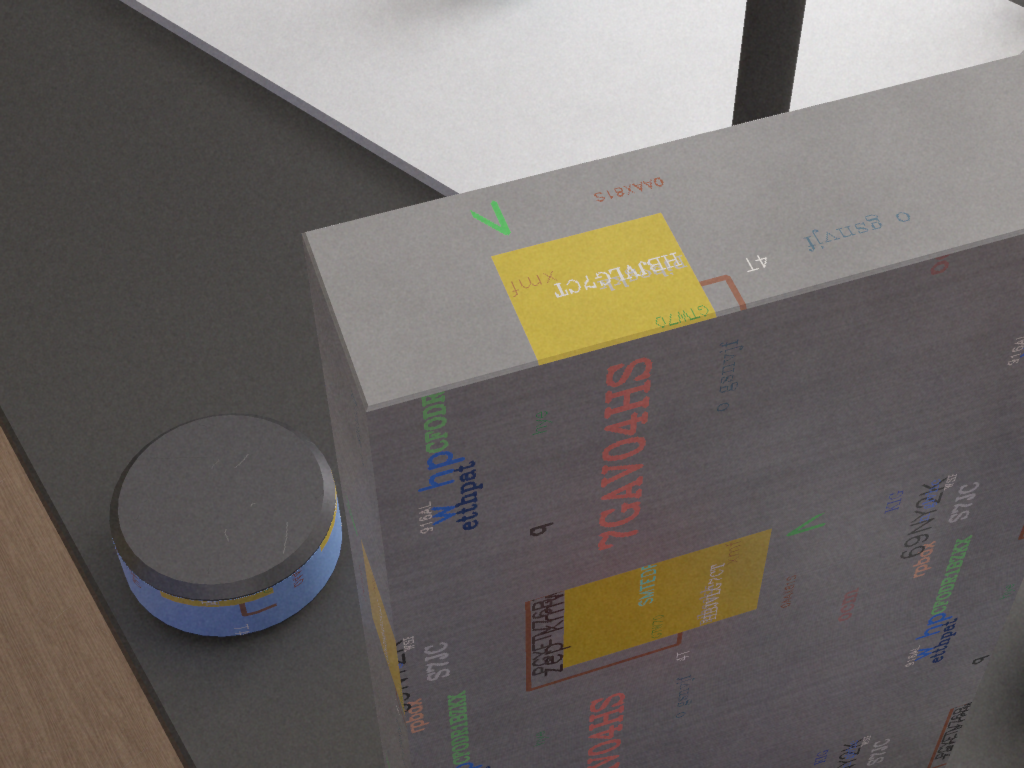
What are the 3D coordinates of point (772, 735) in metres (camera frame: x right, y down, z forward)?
(0.080, 0.109, 0.531)

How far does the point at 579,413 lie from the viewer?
36.7 centimetres

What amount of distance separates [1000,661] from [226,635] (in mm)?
288

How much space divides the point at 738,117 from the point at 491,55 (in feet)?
0.838

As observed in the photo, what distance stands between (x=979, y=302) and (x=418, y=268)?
0.415 ft

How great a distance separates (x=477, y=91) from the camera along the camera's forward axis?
82.3 centimetres

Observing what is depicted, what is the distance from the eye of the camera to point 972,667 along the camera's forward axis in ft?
1.778

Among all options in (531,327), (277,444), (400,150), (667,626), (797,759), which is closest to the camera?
(531,327)

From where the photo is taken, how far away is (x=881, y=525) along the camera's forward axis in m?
0.450

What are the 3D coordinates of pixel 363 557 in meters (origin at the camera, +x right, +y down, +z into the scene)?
(-0.038, 0.044, 0.440)

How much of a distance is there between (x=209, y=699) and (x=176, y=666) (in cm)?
1.9

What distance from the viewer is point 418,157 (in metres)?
0.796

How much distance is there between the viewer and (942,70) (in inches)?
32.61

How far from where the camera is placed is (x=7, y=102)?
83.3 cm

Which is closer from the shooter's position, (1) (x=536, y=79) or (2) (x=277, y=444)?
(2) (x=277, y=444)

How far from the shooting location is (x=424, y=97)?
821 mm

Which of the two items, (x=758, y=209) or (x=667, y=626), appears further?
(x=667, y=626)
